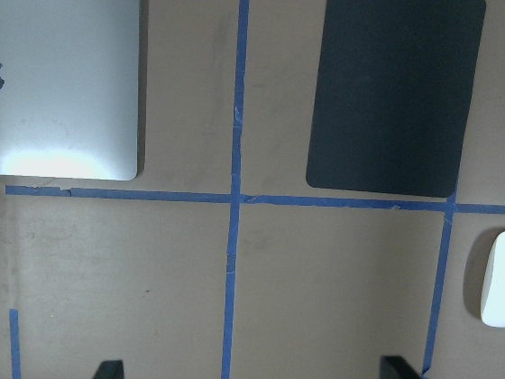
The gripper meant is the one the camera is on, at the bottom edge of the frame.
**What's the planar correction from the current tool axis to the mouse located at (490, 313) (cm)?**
29.5 cm to the right, then 8.6 cm down

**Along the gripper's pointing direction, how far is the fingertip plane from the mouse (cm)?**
30.6 cm

